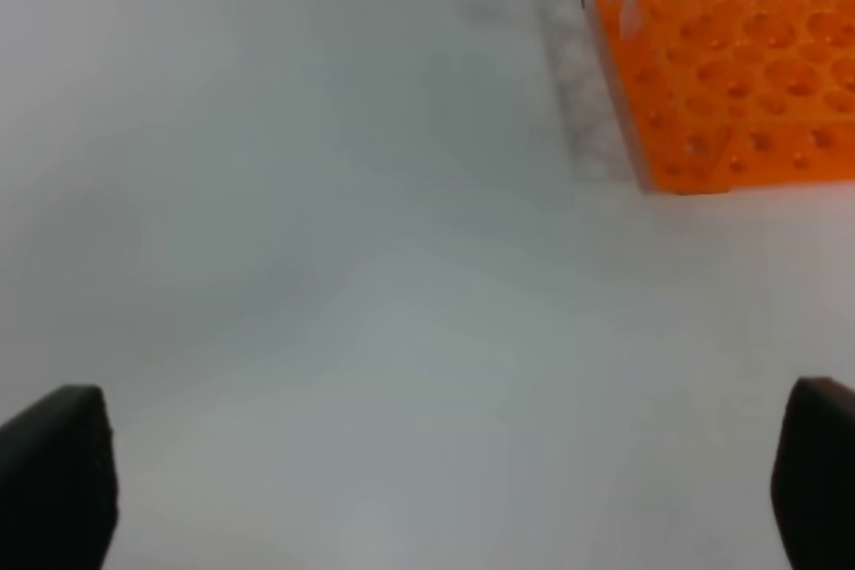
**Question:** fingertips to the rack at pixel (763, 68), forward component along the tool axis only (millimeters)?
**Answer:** 379

